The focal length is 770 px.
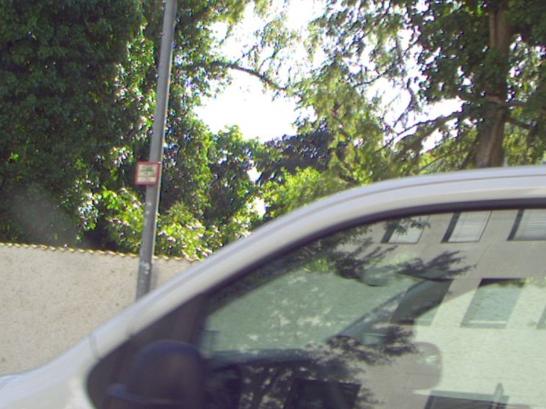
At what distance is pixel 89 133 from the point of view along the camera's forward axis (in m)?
12.7

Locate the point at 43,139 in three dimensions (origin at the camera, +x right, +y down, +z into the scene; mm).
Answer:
(-3474, -922, 11771)

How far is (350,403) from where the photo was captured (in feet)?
5.90

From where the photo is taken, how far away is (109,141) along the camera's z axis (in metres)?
12.4

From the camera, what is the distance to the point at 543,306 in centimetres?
147

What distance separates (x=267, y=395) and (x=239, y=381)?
9 centimetres

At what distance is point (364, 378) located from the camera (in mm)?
1643

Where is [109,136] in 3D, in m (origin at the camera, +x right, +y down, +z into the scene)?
(-2.62, -1.01, 12.49)

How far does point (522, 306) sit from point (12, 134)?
11.2 metres

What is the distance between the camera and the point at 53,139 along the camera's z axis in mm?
12135

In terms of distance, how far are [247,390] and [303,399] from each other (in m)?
0.38

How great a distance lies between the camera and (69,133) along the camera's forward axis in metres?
11.9

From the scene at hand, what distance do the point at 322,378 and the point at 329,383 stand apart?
0.33 ft

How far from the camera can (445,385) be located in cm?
161

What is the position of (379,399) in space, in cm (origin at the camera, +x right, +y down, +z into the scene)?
(23, 42, 168)

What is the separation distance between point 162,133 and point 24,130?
6.87 metres

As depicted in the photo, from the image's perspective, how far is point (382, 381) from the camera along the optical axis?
1603 mm
